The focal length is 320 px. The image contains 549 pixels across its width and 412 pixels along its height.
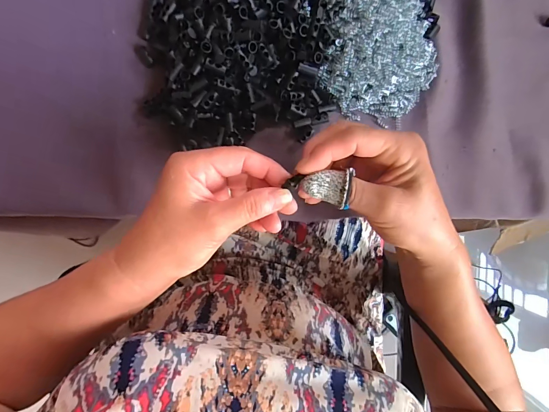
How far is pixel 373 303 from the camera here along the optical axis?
0.447 meters

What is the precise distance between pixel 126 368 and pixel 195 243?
92 millimetres

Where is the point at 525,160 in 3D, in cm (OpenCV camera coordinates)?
(26.7, -4.7, 32.5)

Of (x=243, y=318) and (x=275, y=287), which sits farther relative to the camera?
(x=275, y=287)

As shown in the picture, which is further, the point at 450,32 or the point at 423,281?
the point at 450,32

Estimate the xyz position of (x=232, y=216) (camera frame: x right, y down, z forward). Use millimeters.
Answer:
(-27, 8, 216)

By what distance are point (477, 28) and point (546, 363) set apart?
1.651 meters

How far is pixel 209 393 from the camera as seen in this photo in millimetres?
203

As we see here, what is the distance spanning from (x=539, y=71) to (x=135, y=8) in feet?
1.349

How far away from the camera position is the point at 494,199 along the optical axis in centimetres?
32.1

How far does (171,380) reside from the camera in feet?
0.673

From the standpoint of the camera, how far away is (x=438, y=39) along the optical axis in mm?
325

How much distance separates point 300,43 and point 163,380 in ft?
0.976

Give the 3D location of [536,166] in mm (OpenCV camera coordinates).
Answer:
(279, -41, 324)

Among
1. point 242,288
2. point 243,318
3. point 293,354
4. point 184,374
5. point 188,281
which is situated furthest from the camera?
point 188,281

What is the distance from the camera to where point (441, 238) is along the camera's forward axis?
22.8cm

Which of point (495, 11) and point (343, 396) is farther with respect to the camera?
point (495, 11)

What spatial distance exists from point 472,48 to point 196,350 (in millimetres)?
378

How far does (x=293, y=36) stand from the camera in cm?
30.3

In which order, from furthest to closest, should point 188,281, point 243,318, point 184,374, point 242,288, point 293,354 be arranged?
point 188,281 → point 242,288 → point 243,318 → point 293,354 → point 184,374

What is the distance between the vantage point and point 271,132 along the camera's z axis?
0.324 meters

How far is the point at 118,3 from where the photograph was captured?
32.7 centimetres

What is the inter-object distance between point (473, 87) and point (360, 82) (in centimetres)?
11.9
